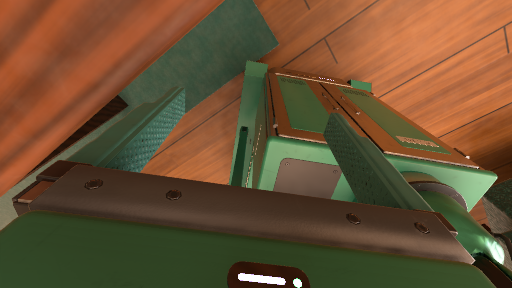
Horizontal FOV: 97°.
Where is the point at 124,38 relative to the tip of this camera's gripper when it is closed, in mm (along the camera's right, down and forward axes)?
(-156, -96, 63)

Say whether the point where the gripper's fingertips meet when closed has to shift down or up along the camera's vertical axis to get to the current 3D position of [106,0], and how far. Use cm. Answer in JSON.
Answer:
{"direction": "up", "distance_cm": 12.9}

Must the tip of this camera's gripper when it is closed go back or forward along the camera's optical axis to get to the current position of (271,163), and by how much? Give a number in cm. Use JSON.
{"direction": "forward", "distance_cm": 17.5}

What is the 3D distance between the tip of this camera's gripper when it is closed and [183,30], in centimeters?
15.4

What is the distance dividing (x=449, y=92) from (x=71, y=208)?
4.736 ft

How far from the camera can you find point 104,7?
10.02 inches

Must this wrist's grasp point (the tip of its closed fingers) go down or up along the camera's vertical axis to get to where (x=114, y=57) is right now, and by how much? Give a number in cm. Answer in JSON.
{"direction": "up", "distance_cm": 7.8}

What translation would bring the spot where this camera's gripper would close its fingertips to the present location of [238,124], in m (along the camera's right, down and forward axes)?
(-0.081, -0.060, 0.831)

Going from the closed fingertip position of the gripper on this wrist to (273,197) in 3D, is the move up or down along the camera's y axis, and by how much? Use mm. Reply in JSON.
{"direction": "down", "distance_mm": 46}

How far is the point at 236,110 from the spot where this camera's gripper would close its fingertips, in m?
0.97

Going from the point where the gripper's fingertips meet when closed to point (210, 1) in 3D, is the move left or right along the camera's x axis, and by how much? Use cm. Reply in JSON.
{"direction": "left", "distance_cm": 5.2}

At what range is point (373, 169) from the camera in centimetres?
12.9

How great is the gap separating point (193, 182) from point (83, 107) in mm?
327

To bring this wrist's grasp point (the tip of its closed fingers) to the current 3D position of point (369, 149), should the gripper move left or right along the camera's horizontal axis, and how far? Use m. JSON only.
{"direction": "right", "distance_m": 0.072}

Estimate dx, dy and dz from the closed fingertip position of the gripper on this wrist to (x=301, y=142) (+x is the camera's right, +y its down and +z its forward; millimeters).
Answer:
(72, 26, 160)

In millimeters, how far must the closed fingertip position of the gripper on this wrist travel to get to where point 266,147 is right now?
167

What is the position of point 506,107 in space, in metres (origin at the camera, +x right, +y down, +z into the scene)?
(1.230, -0.179, 1.125)

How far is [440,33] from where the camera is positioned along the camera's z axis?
972 millimetres

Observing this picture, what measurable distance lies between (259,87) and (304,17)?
0.35m

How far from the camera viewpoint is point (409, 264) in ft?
0.21
